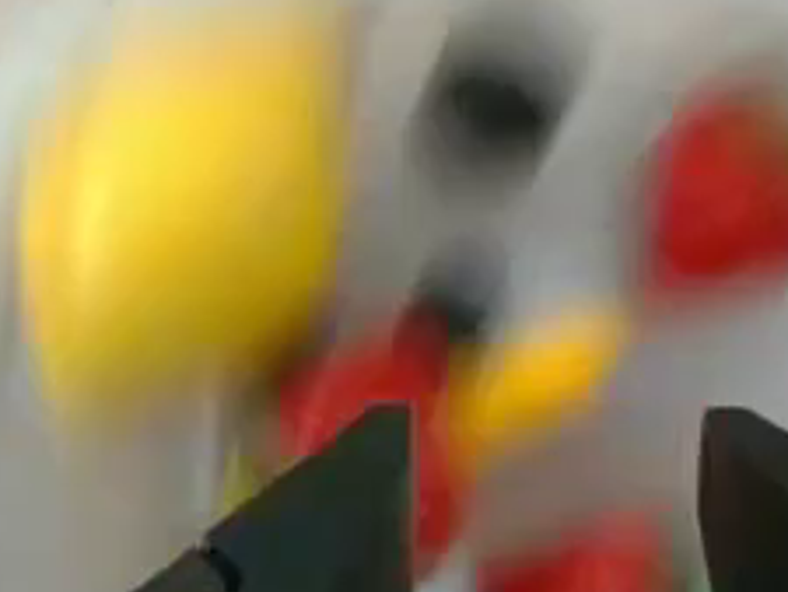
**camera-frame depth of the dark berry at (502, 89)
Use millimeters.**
171 mm

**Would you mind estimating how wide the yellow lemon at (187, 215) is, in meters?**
0.037 m

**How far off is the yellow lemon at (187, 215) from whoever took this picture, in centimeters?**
12.6 cm

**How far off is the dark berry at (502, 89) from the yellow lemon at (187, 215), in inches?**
2.4 in

